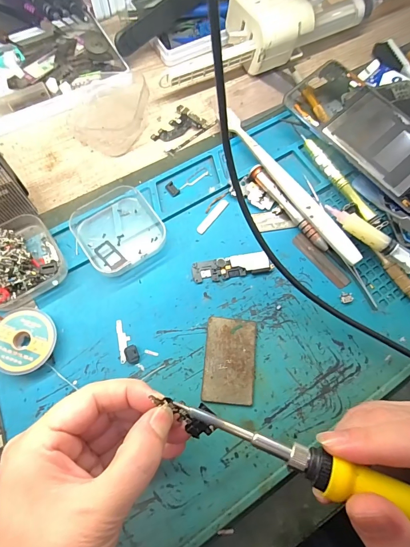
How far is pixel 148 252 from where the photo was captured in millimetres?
263

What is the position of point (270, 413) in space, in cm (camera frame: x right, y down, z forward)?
(4.7, 10.0, 23.1)

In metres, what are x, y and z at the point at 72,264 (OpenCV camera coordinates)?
(-0.104, -0.007, 0.255)

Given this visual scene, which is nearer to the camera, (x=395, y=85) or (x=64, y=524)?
(x=64, y=524)

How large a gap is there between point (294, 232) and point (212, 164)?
9.7cm

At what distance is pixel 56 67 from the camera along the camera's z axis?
327 mm

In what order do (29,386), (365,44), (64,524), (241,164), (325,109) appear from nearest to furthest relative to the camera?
(64,524) → (29,386) → (241,164) → (325,109) → (365,44)

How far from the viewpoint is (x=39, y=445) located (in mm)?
160

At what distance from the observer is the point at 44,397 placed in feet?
0.748

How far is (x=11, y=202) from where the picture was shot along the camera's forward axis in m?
0.247

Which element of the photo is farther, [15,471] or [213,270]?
[213,270]

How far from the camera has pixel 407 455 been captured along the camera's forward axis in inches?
5.74

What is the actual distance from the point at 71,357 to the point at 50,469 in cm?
8.9

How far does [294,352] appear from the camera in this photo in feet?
0.806

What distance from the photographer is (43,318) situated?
234 mm

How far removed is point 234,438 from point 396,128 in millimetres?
299

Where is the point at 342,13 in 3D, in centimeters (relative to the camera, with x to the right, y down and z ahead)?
(14.3, -27.1, 33.7)

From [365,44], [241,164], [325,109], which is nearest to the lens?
[241,164]

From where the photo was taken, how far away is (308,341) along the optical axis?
0.248 metres

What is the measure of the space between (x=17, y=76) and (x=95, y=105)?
0.086 metres

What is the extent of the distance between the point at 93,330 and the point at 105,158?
161 millimetres

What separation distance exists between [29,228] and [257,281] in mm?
191

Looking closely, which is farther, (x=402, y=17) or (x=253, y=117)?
(x=402, y=17)
